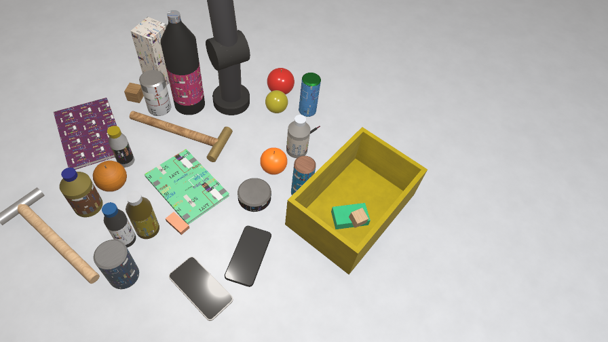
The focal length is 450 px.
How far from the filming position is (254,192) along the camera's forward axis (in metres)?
1.130

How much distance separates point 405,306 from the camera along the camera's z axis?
103.0 cm

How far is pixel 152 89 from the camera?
1.198m

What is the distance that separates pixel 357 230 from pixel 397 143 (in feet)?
1.054

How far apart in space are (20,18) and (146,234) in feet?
3.143

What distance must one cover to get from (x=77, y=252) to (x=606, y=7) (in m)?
2.073

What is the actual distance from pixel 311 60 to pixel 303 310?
0.824m

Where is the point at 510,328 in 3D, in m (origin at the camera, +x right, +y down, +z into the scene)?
(0.470, 0.358, 1.022)

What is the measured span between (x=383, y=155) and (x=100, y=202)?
719mm

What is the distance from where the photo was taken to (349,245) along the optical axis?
3.193ft

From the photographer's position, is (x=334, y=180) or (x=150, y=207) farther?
(x=334, y=180)

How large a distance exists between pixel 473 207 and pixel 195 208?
2.397 feet

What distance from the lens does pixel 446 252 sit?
1.117m

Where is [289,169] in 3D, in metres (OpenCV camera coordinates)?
(-0.040, -0.003, 1.220)

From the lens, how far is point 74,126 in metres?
1.230

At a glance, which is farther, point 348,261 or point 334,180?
point 334,180

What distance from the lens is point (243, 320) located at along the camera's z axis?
0.982m

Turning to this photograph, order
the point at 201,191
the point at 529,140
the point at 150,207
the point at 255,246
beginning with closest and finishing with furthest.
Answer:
1. the point at 150,207
2. the point at 255,246
3. the point at 201,191
4. the point at 529,140

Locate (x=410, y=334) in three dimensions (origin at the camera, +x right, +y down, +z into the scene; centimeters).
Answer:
(23.7, 36.3, 99.5)

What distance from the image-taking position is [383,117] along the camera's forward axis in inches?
53.49

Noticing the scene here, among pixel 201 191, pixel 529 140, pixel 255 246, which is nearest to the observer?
pixel 255 246

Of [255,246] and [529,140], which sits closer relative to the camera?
[255,246]

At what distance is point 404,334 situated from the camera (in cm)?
99.4
